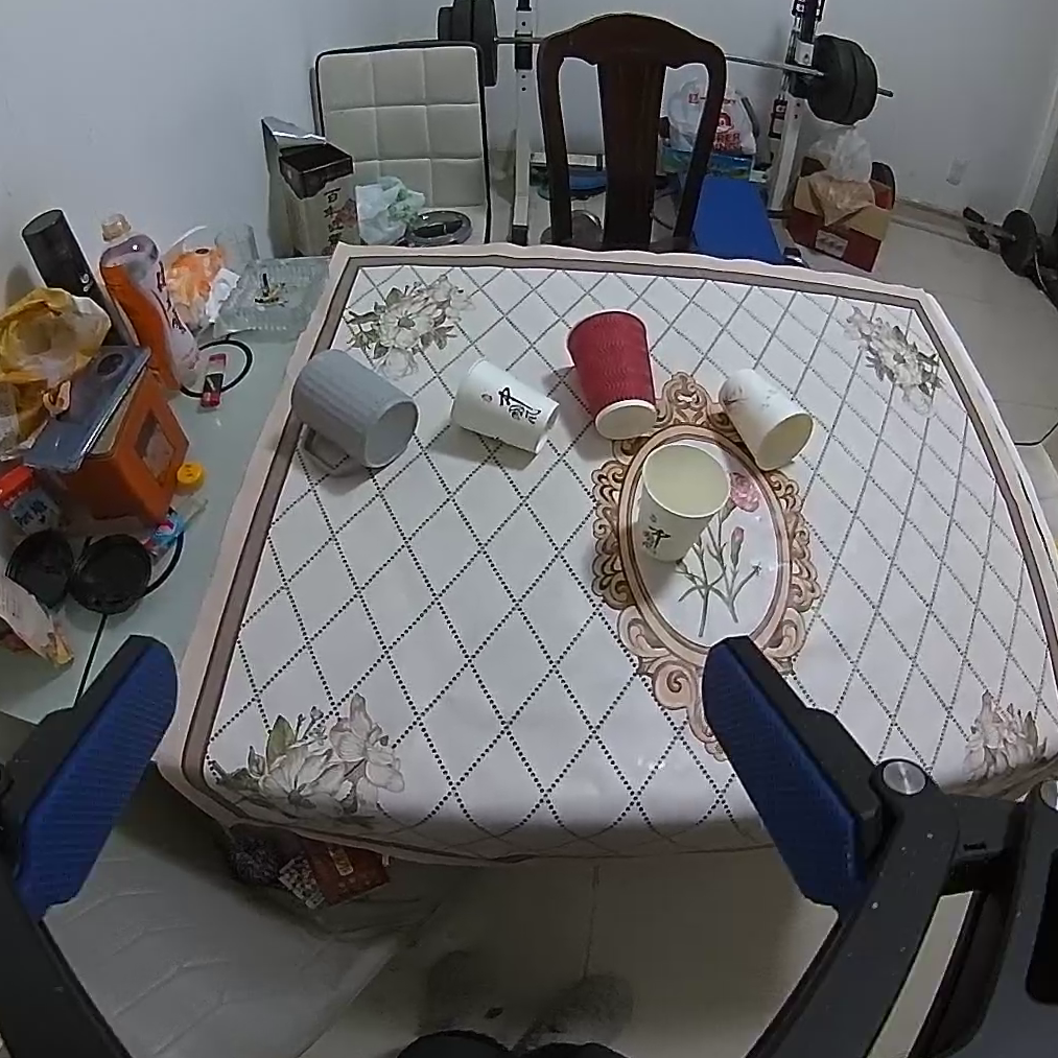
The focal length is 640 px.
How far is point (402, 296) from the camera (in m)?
0.802
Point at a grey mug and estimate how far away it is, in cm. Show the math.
Position in the image: (357, 420)
Opposite edges: (297, 378), (399, 455)
Span in the image = sqrt((399 - 297)^2 + (455 - 378)^2) = 128 px
Actual span: about 12.3 cm
Depth = focal length * actual span / span in the image = 640 * 12.3 / 128 = 61.5 cm
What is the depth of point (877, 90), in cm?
152.8
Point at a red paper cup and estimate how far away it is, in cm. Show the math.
Position in the image: (607, 345)
Opposite edges: (603, 312), (621, 439)
Span in the image = sqrt((621 - 603)^2 + (439 - 312)^2) = 128 px
Actual span: about 12.9 cm
Depth = focal length * actual span / span in the image = 640 * 12.9 / 128 = 64.5 cm
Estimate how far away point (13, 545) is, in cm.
59.9
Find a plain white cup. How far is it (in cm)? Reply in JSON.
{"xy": [682, 482], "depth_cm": 49.0}
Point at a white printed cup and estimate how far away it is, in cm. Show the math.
Position in the image: (496, 406)
Opposite edges: (460, 387), (548, 428)
Span in the image = sqrt((548 - 460)^2 + (428 - 387)^2) = 97 px
Actual span: about 9.1 cm
Depth = focal length * actual span / span in the image = 640 * 9.1 / 97 = 60.0 cm
